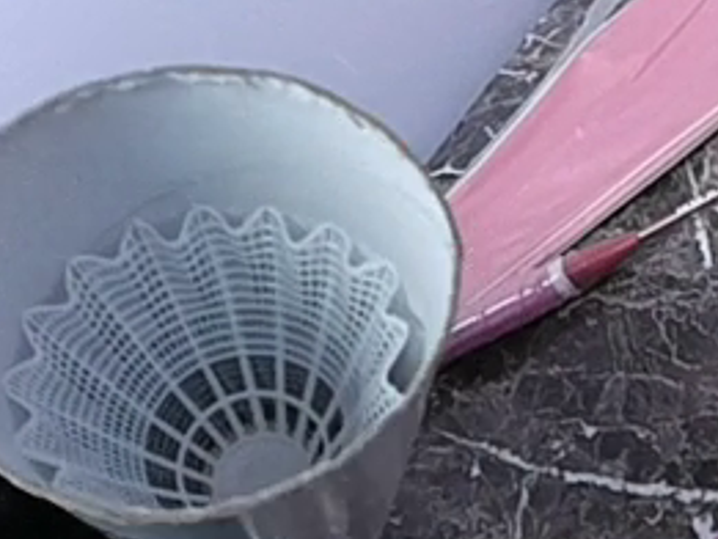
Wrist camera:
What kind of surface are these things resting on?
A dark, marble-patterned surface with white veins
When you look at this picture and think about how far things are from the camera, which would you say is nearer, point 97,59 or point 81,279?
point 81,279
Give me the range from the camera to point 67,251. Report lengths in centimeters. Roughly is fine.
14
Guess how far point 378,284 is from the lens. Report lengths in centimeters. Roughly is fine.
14
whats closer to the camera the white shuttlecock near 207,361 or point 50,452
point 50,452
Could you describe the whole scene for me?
A round, pale container open at the top holds a white plastic shuttlecock with a scalloped, mesh-like skirt. Beside it are a flat pink item that looks wrapped in clear plastic and a slim pinkish-purple object with a red tapered end and a thin metal shaft. They are on a dark surface with white veins, and a plain pale area fills the upper left.
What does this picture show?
It shows a white plastic shuttlecock inside an open cylindrical container, next to a pink flat item and a slender pinkish-purple object on a dark marbled surface.
